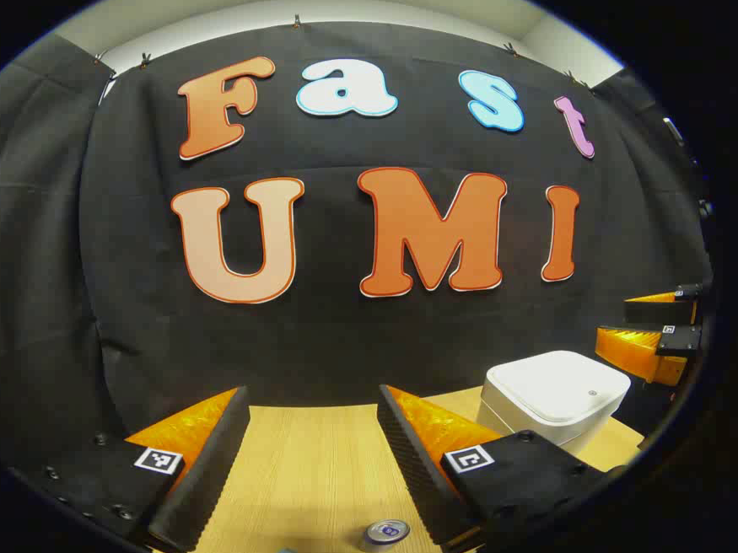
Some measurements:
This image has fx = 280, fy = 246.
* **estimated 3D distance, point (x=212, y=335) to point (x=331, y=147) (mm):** 501
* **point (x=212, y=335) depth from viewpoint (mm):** 489
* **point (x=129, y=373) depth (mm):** 407
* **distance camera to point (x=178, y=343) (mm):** 470
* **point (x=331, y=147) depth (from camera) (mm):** 455
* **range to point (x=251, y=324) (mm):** 502
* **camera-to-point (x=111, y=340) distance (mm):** 389
